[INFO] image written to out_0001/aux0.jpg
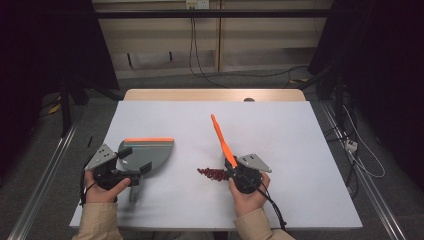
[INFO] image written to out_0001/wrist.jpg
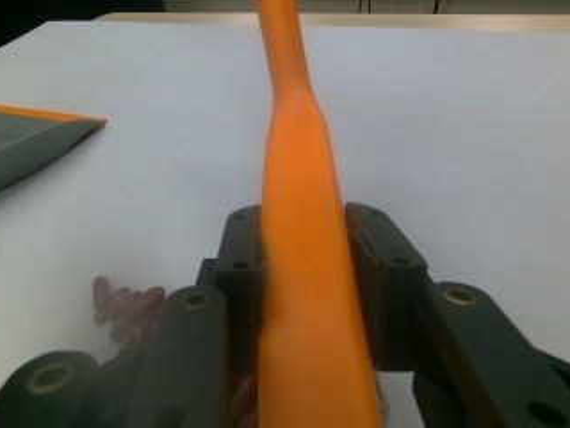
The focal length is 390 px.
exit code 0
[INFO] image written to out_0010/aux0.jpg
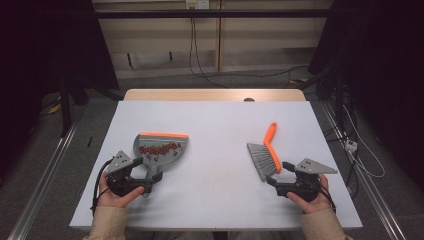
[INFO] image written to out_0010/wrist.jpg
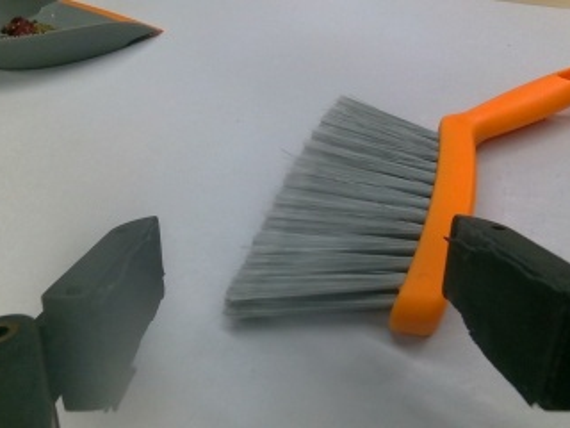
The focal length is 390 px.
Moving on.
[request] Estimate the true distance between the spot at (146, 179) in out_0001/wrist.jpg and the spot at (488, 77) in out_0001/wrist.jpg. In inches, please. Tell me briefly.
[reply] About 9.5 in apart.
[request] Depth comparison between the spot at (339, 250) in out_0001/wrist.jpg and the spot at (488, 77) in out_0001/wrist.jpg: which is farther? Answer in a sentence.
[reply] It's the spot at (488, 77) in out_0001/wrist.jpg.
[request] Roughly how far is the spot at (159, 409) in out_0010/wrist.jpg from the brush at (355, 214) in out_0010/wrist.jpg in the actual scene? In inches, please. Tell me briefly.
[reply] 4.2 in or so.
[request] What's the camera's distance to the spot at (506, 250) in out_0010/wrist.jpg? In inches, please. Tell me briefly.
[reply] 3.0 in or so.
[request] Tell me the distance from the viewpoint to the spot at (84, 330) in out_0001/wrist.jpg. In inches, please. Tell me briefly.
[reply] Maybe 6.2 in.
